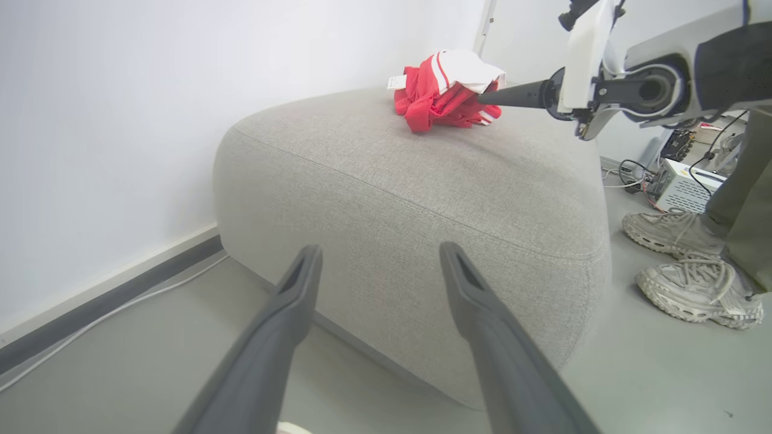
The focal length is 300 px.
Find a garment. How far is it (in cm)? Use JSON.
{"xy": [451, 77], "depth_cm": 38.9}
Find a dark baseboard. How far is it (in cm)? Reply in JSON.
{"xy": [140, 285], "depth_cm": 52.5}
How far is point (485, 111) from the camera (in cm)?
42.7
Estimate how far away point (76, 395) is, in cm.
37.9
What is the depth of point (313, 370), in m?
0.467
